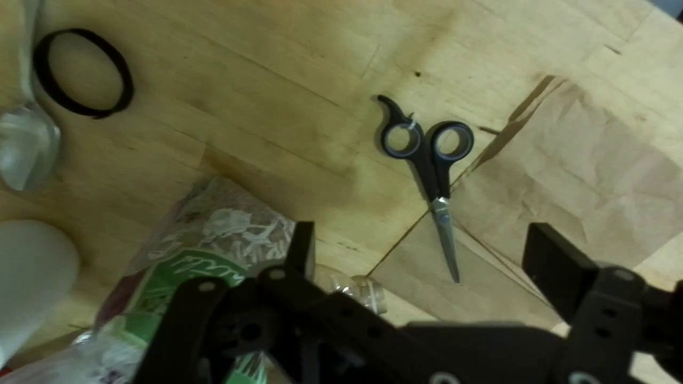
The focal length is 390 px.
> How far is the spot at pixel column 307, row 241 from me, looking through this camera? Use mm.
137 mm.
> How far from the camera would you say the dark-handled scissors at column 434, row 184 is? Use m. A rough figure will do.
0.28 m.
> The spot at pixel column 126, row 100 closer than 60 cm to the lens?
Yes.
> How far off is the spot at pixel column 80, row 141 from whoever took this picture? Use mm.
286 mm.
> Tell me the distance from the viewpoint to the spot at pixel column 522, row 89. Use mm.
251 mm.
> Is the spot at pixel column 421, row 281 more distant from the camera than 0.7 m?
No.
